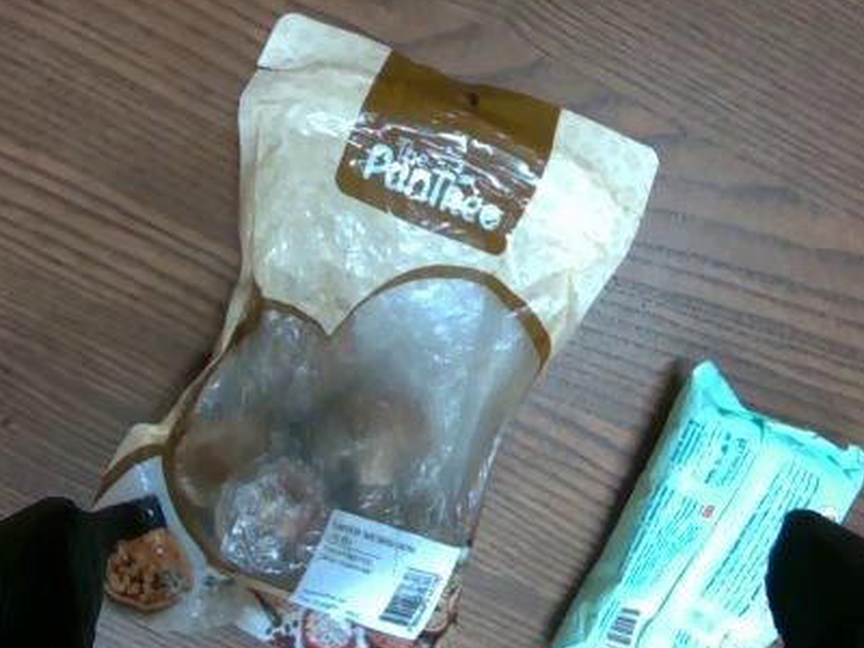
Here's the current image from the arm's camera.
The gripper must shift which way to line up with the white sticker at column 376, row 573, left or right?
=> left
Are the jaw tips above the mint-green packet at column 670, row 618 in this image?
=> yes
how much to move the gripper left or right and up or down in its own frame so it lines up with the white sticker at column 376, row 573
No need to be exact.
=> left by 2 centimetres, down by 12 centimetres
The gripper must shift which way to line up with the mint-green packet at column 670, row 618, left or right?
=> right
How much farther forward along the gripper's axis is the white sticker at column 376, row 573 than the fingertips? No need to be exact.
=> about 10 centimetres
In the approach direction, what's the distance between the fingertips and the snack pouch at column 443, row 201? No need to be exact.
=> about 17 centimetres
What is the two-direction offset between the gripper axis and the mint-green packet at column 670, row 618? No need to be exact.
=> right by 9 centimetres, down by 15 centimetres
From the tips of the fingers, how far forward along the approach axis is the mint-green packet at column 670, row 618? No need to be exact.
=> about 11 centimetres
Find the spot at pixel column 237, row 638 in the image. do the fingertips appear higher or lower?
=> higher
